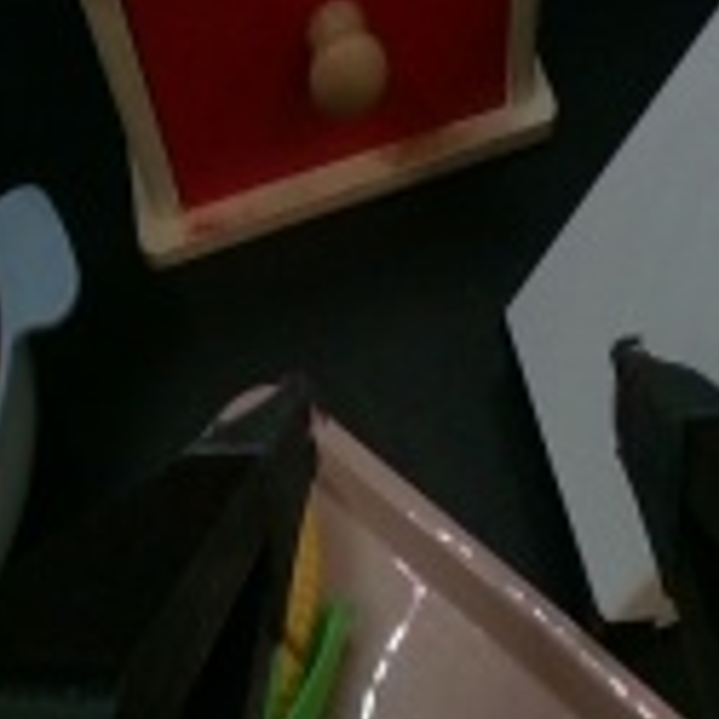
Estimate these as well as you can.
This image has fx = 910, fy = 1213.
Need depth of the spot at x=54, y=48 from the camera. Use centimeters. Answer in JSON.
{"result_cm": 36}

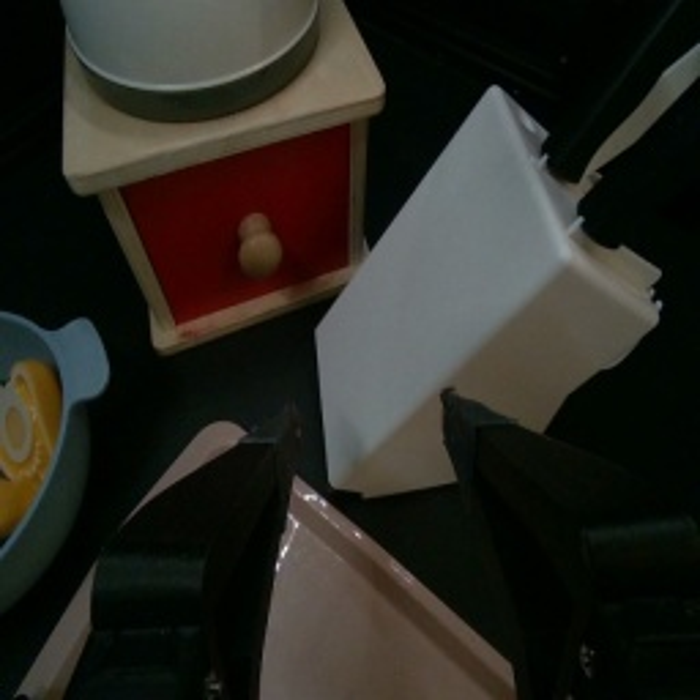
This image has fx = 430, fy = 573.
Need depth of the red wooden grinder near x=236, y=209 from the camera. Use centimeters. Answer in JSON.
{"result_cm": 23}

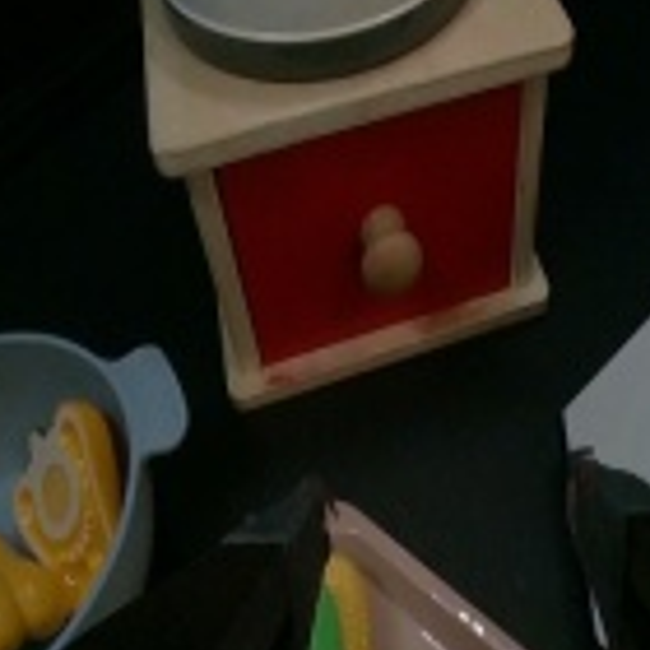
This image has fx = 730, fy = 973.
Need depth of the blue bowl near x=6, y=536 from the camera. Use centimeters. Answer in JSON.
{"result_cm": 30}

